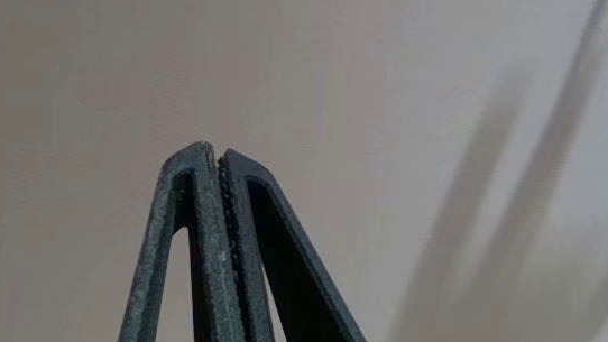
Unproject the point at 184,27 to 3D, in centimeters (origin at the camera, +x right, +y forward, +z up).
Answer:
(-7.5, 44.6, 8.8)

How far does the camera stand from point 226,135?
50.6 centimetres

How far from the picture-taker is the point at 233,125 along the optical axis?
1.644ft

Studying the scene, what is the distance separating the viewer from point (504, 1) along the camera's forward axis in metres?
0.491

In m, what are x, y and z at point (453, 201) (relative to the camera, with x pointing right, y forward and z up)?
(0.108, 0.592, -0.023)

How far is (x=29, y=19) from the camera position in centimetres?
41.7

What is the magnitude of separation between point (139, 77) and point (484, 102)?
0.776 feet

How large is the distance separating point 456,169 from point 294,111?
0.139 metres

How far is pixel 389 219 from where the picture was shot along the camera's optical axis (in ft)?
1.932

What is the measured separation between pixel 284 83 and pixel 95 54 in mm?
124

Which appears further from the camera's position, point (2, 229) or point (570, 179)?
point (570, 179)

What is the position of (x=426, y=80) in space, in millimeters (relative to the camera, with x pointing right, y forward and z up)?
(76, 514, 60)

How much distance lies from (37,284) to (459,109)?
1.110 feet

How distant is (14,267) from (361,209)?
27.0 cm

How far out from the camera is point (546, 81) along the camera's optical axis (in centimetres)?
54.0

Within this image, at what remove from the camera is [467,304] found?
0.676 m

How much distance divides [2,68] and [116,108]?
3.02 inches

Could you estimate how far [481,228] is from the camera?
0.617m

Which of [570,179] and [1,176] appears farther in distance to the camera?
[570,179]

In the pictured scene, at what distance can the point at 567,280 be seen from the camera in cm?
68.5
